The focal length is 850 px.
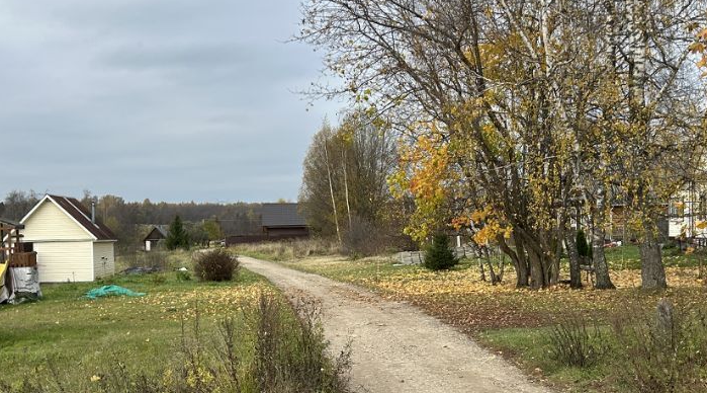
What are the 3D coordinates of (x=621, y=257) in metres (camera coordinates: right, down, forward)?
(9.82, 2.22, 31.51)

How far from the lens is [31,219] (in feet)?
137

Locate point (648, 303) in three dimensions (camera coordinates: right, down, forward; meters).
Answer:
(4.76, 1.71, 13.91)

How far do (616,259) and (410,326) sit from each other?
19.0 m

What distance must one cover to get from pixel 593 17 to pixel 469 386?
9.02 meters

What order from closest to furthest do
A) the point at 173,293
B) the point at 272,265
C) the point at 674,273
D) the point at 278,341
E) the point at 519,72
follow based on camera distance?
the point at 278,341, the point at 519,72, the point at 674,273, the point at 173,293, the point at 272,265

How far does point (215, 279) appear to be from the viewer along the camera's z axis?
108 ft

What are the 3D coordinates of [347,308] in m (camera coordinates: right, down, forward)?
(-0.12, 2.24, 17.42)

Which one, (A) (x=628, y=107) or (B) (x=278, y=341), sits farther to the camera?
(A) (x=628, y=107)

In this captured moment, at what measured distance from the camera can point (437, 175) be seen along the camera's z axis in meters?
18.3

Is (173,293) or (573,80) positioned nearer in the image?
(573,80)

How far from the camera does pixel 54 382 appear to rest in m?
9.40

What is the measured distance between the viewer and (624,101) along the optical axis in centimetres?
1502

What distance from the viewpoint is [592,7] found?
53.1 feet

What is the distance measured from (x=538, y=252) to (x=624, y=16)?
6.27m

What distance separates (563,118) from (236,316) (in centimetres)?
690

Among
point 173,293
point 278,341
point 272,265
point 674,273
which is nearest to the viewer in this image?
point 278,341

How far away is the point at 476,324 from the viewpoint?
13.7 meters

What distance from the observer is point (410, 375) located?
33.3 ft

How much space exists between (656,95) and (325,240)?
49.6 metres

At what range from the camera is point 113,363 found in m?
9.75

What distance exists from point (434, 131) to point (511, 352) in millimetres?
7580
